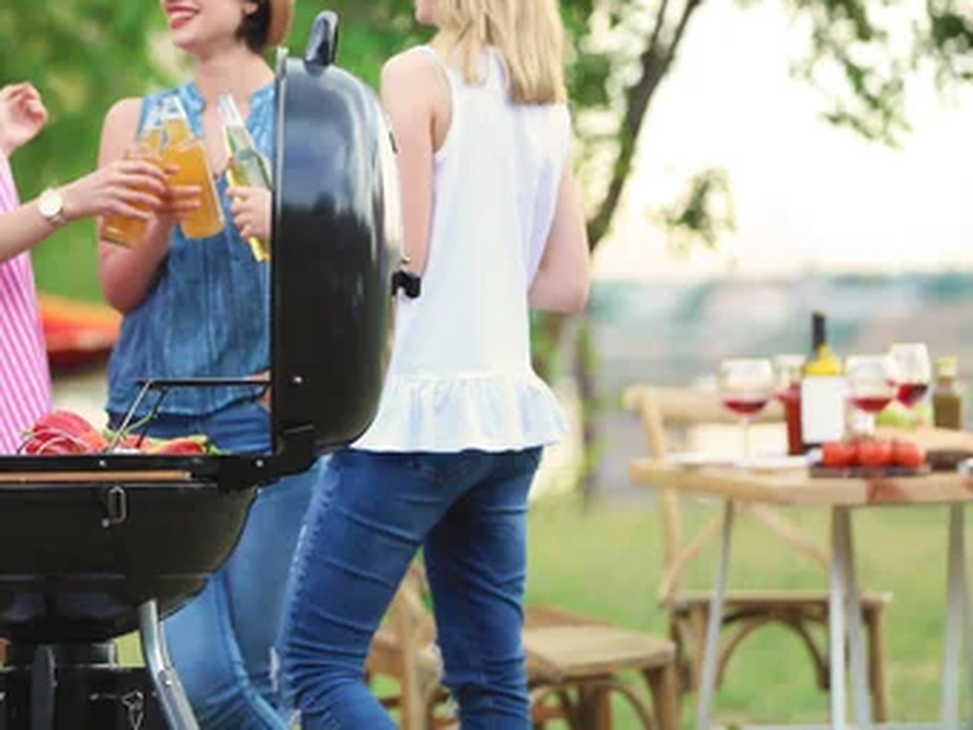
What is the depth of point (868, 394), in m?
9.491
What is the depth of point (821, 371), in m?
9.774
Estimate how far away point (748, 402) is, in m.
9.902
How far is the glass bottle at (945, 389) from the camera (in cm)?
1072.1
